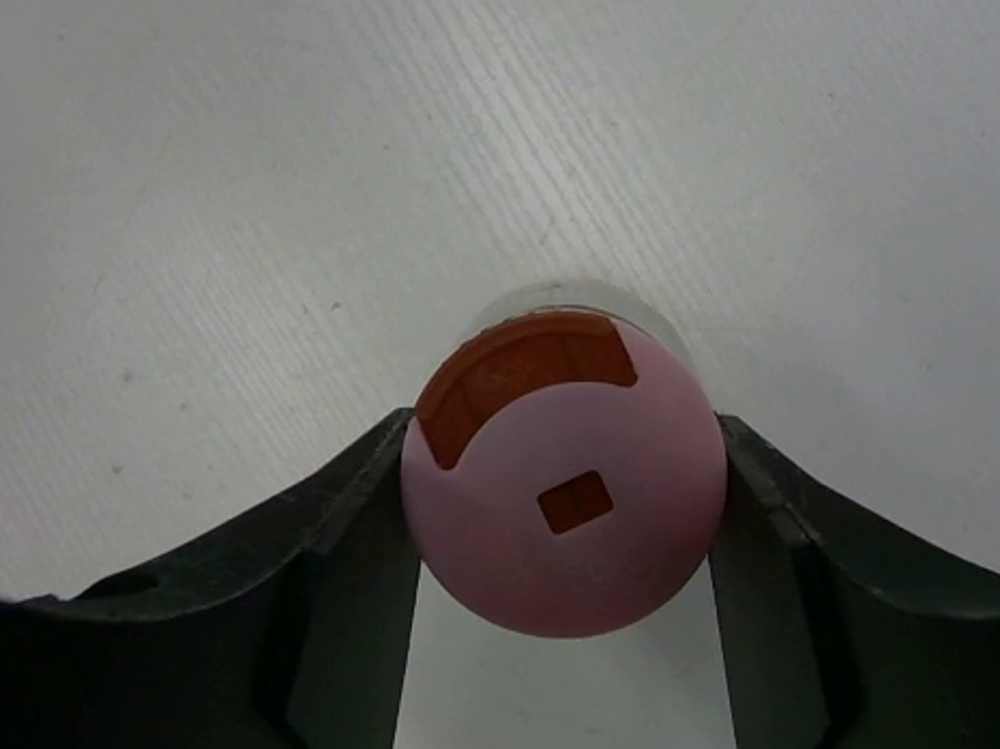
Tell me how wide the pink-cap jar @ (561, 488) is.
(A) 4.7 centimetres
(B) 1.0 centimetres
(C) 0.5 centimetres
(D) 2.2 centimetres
(A) 4.7 centimetres
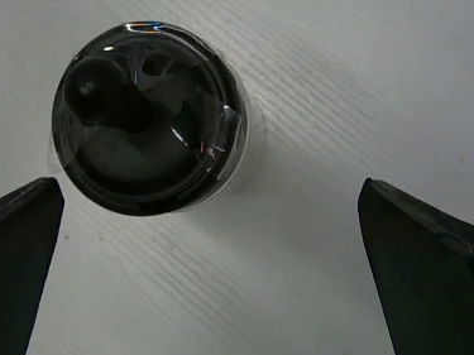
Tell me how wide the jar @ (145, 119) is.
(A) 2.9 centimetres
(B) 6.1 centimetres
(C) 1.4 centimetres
(B) 6.1 centimetres
